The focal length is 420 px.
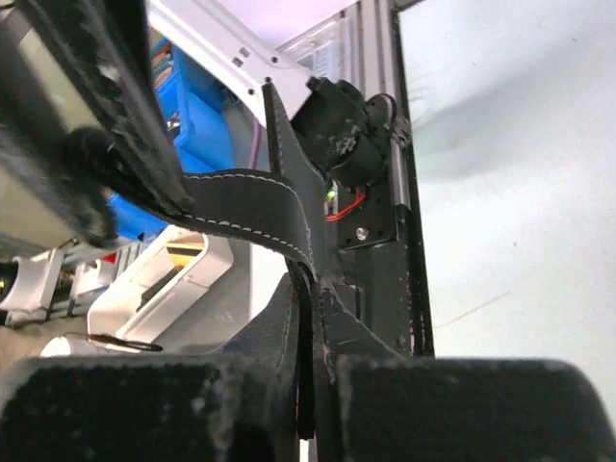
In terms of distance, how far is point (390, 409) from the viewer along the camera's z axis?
1.25 inches

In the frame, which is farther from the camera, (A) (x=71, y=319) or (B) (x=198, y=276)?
(A) (x=71, y=319)

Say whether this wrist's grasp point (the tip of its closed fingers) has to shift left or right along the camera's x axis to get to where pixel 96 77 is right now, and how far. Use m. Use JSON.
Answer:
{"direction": "left", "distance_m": 0.034}

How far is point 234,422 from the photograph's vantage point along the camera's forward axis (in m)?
0.031

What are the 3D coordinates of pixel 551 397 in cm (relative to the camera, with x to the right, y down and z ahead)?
(1.9, 1.3, 3.2)

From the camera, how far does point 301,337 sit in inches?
3.60

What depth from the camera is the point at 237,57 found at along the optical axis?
35.4cm

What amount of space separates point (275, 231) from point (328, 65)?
58.6cm

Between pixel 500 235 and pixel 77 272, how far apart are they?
2.717ft

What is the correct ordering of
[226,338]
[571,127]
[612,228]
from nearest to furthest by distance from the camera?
[612,228]
[571,127]
[226,338]

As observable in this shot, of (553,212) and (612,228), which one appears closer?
(612,228)

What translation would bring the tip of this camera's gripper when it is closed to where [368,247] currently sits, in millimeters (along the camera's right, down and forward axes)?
(67, 1, 314)

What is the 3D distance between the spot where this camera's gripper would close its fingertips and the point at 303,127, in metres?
0.263

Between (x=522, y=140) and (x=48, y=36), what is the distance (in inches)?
16.97

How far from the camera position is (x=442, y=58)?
508 millimetres

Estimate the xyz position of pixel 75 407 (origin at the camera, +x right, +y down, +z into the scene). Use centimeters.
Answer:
(-1.8, 1.4, 3.2)

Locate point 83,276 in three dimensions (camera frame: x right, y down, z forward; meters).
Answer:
(-0.463, 0.094, 0.848)

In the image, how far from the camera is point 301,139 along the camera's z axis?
15.28 inches

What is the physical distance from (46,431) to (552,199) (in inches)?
16.45

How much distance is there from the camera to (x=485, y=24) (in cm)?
48.7

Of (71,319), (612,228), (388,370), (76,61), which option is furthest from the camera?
(71,319)

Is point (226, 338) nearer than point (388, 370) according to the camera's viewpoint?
No

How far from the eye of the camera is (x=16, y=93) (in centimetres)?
6.8

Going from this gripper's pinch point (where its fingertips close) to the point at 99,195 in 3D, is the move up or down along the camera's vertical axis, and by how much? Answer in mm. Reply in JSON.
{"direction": "up", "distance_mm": 25}

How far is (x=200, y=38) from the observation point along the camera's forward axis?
34.3 cm

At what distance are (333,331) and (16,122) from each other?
0.071 metres

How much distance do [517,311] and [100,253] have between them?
768 mm
